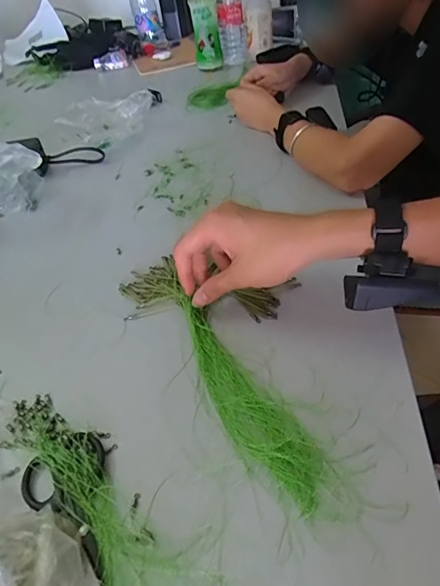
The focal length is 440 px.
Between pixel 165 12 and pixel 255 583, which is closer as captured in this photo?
pixel 255 583

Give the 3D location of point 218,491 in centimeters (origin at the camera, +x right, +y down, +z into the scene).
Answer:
(-0.1, 14.4, 32.8)

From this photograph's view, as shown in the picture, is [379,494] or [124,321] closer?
[379,494]

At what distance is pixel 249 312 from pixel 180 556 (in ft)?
0.737

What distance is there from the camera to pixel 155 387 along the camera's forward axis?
1.333ft

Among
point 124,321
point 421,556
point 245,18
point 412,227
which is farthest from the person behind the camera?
point 245,18

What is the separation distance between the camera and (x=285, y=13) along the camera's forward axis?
1364mm

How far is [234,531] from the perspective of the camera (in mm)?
306

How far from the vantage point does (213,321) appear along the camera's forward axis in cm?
44.8

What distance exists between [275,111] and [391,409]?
0.545 metres

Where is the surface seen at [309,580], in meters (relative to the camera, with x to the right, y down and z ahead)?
(0.056, 0.177, 0.279)

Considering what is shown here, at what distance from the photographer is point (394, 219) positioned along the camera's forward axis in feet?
1.186

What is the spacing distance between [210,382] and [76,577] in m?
0.168

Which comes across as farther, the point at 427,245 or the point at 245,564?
the point at 427,245

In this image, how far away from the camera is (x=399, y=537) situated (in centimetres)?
28.9

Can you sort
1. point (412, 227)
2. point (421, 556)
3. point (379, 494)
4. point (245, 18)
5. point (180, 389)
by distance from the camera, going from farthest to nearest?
point (245, 18), point (180, 389), point (412, 227), point (379, 494), point (421, 556)

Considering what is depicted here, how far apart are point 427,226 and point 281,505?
23.7cm

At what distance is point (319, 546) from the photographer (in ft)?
0.960

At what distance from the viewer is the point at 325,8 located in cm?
97.4

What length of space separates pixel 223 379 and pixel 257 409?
4.4cm

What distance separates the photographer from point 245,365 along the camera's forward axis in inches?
16.04

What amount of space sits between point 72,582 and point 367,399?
0.246 m

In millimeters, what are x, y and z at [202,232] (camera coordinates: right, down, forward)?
(-16, -56, 402)
